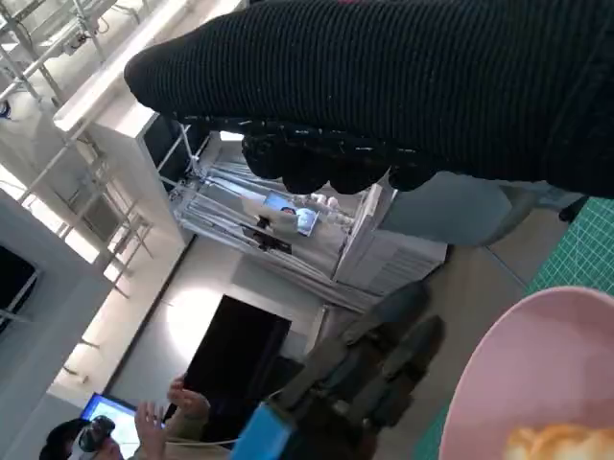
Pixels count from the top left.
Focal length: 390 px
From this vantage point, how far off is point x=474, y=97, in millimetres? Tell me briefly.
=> The camera is 68 mm from point x=474, y=97.
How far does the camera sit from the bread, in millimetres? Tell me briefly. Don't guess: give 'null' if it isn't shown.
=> It's roughly 231 mm from the lens.
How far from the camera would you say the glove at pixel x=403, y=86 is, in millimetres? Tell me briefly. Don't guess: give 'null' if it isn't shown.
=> Looks like 71 mm.
